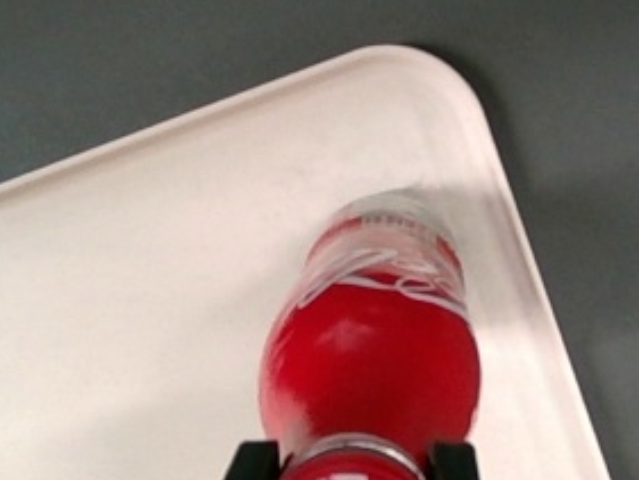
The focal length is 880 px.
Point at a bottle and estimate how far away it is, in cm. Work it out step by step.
Position in the image: (371, 360)
Edges: (264, 427), (469, 427)
Span in pixels = 469 - 264 = 205 px
Physical span: about 4.2 cm
Depth = focal length * physical span / span in pixels = 880 * 4.2 / 205 = 18.0 cm
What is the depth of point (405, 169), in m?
0.307
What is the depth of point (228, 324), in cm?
32.0
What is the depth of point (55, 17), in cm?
30.9
